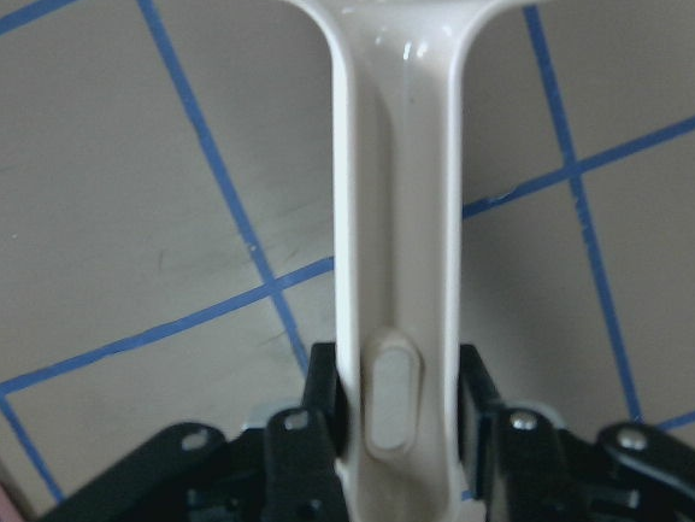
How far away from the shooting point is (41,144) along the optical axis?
1.294ft

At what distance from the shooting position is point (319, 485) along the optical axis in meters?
0.090

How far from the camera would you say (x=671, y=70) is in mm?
390

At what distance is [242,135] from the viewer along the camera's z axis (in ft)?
1.300

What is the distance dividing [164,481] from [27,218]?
380 mm

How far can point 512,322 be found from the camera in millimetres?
441

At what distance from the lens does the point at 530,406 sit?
11.1cm

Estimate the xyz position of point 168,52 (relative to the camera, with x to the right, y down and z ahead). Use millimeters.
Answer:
(-121, -141, 380)

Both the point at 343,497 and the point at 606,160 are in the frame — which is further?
the point at 606,160

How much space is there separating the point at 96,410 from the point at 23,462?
0.080 m

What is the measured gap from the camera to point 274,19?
0.375 meters

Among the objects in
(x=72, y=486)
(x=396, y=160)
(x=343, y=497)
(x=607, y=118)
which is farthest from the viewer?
(x=72, y=486)

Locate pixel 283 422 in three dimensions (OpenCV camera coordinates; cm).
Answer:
(-1.2, 3.0, 10.7)

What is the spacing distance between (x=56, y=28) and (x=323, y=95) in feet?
0.599

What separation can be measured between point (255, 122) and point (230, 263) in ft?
0.346

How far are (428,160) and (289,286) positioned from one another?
295mm

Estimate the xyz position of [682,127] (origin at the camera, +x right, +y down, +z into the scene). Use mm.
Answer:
(242, -97, 401)

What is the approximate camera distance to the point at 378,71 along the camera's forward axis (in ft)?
0.472

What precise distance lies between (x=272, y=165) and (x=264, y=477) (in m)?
0.319

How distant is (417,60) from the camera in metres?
0.142

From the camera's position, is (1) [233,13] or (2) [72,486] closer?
(1) [233,13]

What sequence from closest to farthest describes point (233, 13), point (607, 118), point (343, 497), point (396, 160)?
point (343, 497), point (396, 160), point (233, 13), point (607, 118)

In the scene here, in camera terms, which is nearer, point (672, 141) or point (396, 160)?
point (396, 160)
